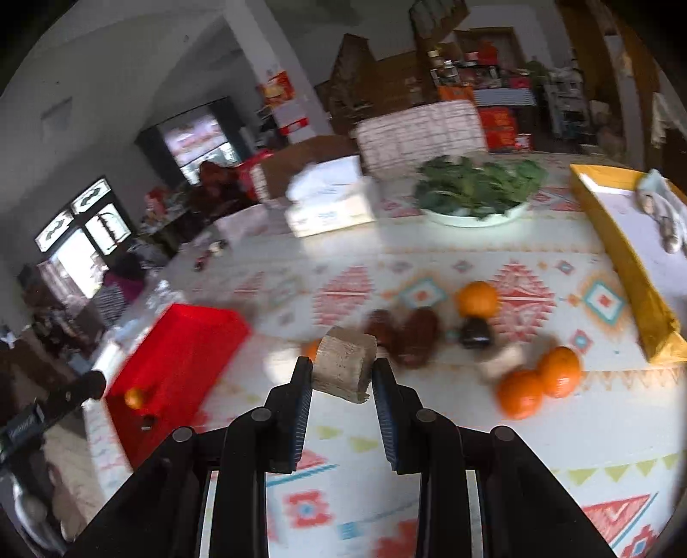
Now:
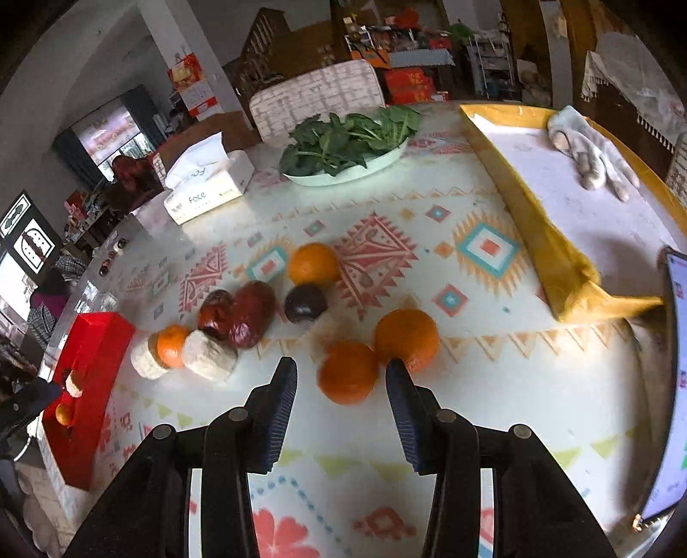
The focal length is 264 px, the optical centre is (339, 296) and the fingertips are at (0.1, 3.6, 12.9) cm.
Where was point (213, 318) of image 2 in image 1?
[383, 336]
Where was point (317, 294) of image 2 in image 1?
[485, 327]
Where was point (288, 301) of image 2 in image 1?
[466, 330]
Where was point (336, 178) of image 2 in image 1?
[478, 222]
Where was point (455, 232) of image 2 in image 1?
[579, 285]
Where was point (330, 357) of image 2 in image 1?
[507, 380]
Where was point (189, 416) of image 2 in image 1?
[337, 429]
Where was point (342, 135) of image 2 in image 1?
[484, 183]
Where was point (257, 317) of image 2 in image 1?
[434, 341]
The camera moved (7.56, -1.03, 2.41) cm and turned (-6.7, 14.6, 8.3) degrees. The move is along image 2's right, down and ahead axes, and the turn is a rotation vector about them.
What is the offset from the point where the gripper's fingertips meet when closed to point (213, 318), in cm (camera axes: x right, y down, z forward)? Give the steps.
Match in image 1: (383, 336)
Lens distortion: too large to triangulate
Depth by eye ≈ 17.2 cm
Right of the camera ≈ -9.0 cm
Down from the camera ≈ 1.5 cm
From the fingertips = (right, down, depth) − fingertips = (-9.0, 1.5, 17.2) − (0.1, 3.6, 12.9) = (-9.1, -2.1, 4.3) cm
If I closed now, would that point be between the fingertips? no
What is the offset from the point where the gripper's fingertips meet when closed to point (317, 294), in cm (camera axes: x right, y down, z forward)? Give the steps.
Match in image 1: (485, 327)
Lens distortion: too large to triangulate
Depth by eye ≈ 16.5 cm
Right of the camera = (x − centre x) × depth / focal length = (317 − 339) × 16.5 / 264 = -1.4 cm
Down from the camera = (y − centre y) × depth / focal length = (294 − 296) × 16.5 / 264 = -0.1 cm
From the fingertips = (right, down, depth) − fingertips = (-1.4, -0.1, 16.5) − (0.1, 3.6, 12.9) = (-1.5, -3.7, 3.6) cm
If I closed now, would that point be between the fingertips? no
